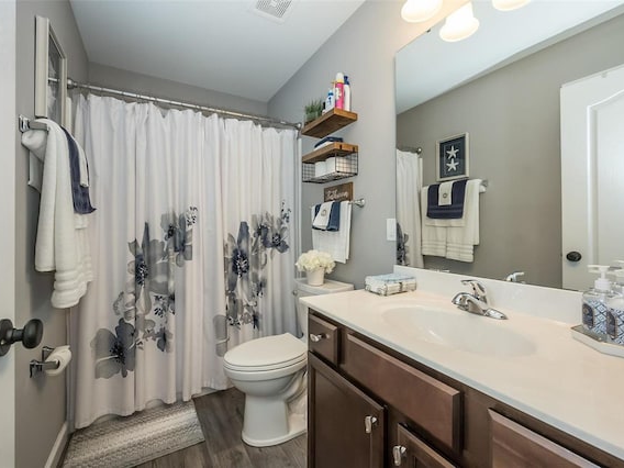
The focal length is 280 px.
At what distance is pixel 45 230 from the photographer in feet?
3.16

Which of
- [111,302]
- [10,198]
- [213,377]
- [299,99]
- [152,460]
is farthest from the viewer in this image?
[299,99]

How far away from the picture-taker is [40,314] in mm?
1071

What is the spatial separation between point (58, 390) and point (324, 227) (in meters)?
1.66

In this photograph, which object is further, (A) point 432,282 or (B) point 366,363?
(A) point 432,282

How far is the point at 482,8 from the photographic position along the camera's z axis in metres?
1.11

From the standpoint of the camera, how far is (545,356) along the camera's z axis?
668 mm

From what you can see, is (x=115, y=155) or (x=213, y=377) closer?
(x=115, y=155)

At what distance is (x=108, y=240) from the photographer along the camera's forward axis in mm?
1626

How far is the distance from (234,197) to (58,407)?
1501mm

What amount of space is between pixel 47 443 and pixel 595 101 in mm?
2403

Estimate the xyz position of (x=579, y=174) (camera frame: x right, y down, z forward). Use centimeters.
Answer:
(81, -18, 87)

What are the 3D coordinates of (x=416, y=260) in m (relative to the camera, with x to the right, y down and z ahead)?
(0.50, 0.13, 1.35)

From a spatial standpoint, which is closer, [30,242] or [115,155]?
[30,242]

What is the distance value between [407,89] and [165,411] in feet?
7.66

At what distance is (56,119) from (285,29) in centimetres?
142

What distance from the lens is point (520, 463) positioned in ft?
1.61

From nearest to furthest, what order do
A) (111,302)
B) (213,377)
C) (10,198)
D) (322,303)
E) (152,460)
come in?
(10,198) < (322,303) < (152,460) < (111,302) < (213,377)

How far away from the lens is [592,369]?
0.60 metres

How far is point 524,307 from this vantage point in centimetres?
97

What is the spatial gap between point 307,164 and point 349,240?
725 millimetres

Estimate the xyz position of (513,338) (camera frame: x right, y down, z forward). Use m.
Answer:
(0.59, 0.31, 0.84)

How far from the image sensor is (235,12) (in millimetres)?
1635
